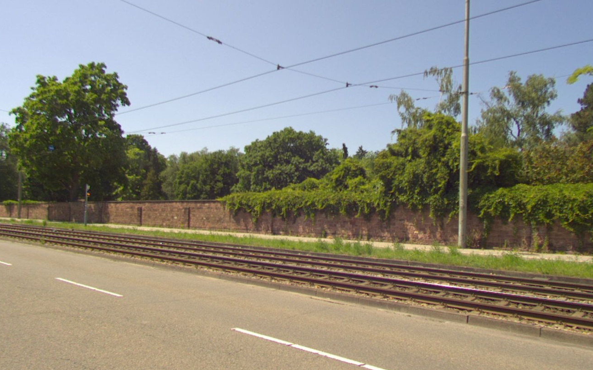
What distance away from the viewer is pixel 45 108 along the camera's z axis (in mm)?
50563

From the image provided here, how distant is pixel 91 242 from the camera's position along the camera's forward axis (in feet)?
82.5

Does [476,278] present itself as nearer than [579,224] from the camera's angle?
Yes

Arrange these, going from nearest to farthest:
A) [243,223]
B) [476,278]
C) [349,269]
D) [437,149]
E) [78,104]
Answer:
1. [476,278]
2. [349,269]
3. [437,149]
4. [243,223]
5. [78,104]

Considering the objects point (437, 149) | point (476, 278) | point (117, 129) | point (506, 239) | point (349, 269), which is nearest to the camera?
point (476, 278)

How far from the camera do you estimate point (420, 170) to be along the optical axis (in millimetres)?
21687

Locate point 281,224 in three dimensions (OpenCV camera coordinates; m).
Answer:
(-0.86, 2.26, 26.89)

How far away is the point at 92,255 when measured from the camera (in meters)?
18.2

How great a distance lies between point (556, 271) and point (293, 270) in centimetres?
770

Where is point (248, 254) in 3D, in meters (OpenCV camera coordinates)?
(-2.10, 2.96, 19.82)

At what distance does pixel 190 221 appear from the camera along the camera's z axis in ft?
109

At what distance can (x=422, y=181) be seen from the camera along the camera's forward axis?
2145 cm

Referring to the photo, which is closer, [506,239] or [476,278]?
[476,278]

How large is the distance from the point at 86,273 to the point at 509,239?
16117 mm

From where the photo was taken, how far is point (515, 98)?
37.4 meters

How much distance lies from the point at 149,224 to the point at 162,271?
2569cm

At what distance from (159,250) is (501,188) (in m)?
15.6

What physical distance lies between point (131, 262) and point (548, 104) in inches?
1452

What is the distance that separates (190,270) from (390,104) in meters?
29.9

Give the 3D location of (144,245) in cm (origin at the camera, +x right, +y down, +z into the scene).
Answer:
(-816, 321, 2446)

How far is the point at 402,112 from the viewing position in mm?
40298

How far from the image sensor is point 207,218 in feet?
105
